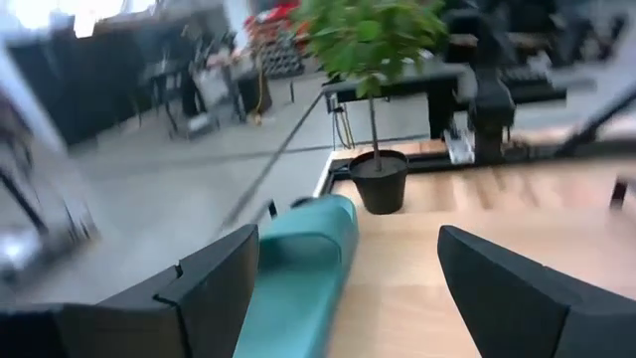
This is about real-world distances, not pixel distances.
[INFO] dist pixel (331, 225) to pixel (249, 101): 448 centimetres
[INFO] Distance (pixel (86, 176), pixel (482, 256)): 461 centimetres
[INFO] which farther pixel (224, 337) or pixel (331, 225): pixel (331, 225)
